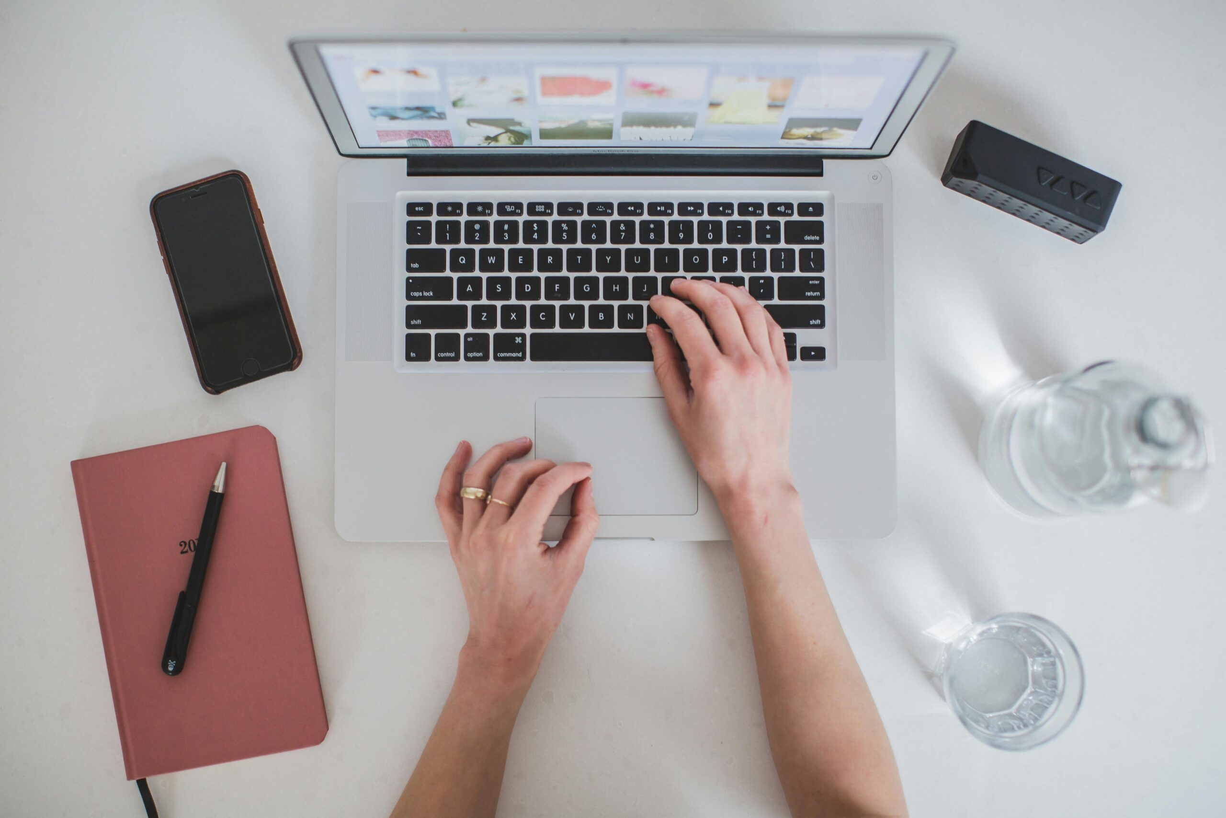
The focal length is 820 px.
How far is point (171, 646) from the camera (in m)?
0.532
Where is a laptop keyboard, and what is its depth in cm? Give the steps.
Position in the image: (596, 272)
Endpoints: (397, 287), (828, 254)
Size in the image = sqrt((828 - 397)^2 + (287 - 254)^2) = 432 px
Real size: about 27.7 cm
Distance = focal length * real size / size in the image = 820 * 27.7 / 432 = 52.6 cm
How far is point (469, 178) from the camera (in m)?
0.532
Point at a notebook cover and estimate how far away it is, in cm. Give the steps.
Position in the image: (232, 615)
Endpoints: (168, 443), (230, 759)
Size in the image = sqrt((230 - 168)^2 + (759 - 443)^2) = 322 px
Real size: about 21.3 cm
Distance = focal length * real size / size in the image = 820 * 21.3 / 322 = 54.2 cm
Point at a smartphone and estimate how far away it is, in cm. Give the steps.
Position in the image: (226, 281)
Endpoints: (196, 183), (255, 379)
Size in the image = sqrt((255 - 196)^2 + (379 - 183)^2) = 205 px
Real size: about 13.6 cm
Distance = focal length * real size / size in the image = 820 * 13.6 / 205 = 54.4 cm
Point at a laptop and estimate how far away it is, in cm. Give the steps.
Position in the image: (585, 240)
Endpoints: (340, 290), (889, 226)
Size in the image = sqrt((889 - 340)^2 + (290 - 226)^2) = 553 px
Real size: about 35.5 cm
Distance = focal length * real size / size in the image = 820 * 35.5 / 553 = 52.6 cm
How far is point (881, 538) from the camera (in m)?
0.547
